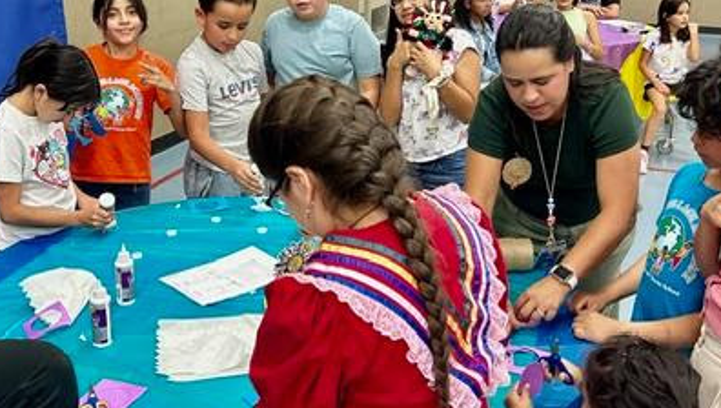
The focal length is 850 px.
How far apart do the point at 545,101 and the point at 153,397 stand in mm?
1236

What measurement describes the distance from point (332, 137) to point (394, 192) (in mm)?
127

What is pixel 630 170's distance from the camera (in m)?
2.30

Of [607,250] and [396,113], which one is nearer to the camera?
[607,250]

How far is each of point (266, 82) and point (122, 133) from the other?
0.69 m

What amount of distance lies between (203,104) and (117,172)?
0.46 m

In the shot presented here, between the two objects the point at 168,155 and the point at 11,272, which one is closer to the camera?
the point at 11,272

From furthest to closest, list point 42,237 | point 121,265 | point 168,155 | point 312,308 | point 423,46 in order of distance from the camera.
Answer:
point 168,155 → point 423,46 → point 42,237 → point 121,265 → point 312,308

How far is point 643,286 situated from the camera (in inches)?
80.6

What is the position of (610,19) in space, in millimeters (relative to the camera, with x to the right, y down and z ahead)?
(2456, -1818, 8662)

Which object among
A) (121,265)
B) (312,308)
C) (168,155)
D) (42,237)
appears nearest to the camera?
(312,308)

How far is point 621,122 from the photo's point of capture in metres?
2.30

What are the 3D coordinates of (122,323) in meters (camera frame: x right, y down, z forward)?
(-0.62, 0.31, 2.17)

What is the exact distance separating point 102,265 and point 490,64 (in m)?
3.10

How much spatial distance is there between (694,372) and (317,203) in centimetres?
84

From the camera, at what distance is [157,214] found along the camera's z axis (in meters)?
2.99

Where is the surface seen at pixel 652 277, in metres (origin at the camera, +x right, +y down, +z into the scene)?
(0.67, 0.17, 2.01)

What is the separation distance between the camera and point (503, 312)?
1509 millimetres

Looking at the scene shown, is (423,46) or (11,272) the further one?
(423,46)

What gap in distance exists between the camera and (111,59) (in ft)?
11.3

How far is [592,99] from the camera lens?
233cm

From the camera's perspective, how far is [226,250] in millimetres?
2666

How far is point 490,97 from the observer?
8.03 ft
